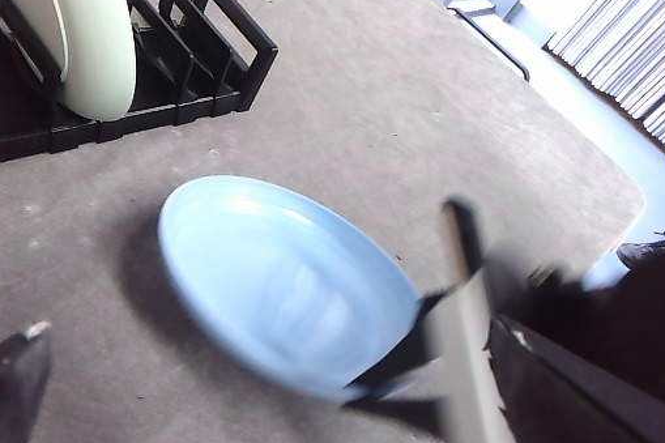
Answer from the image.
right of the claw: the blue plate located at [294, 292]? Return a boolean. true
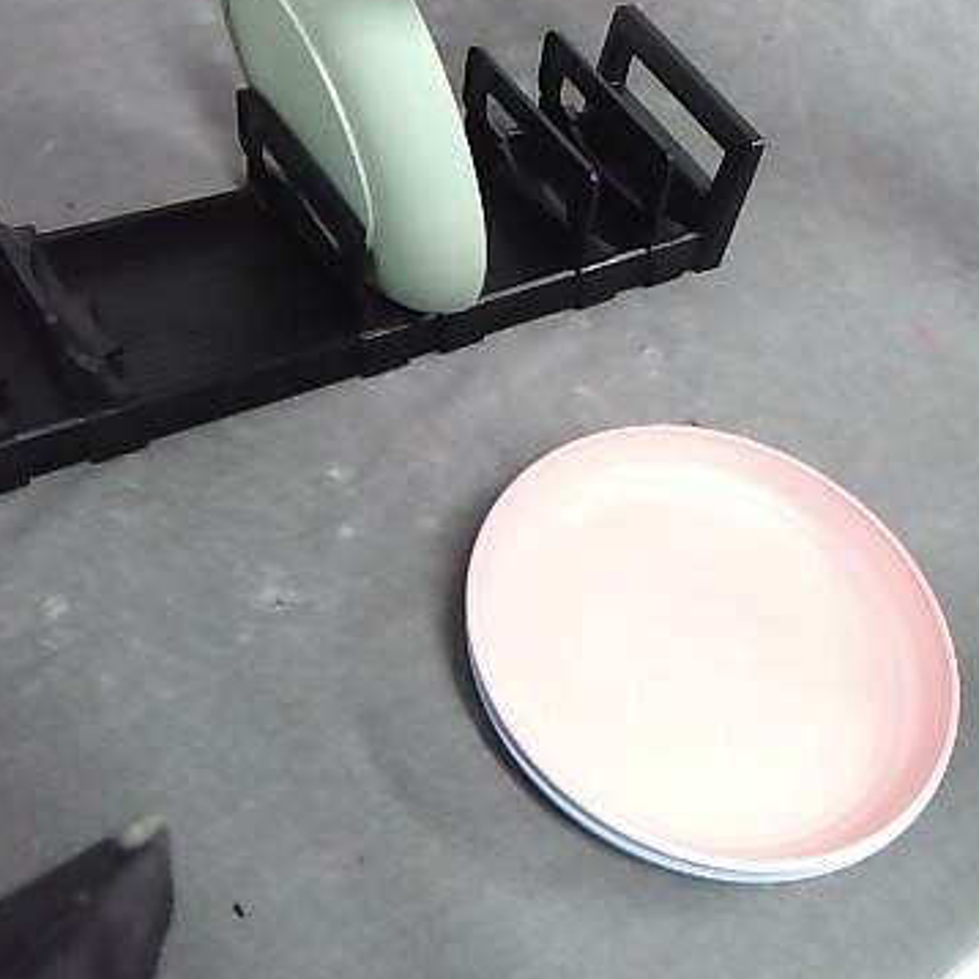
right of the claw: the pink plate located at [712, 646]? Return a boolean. true
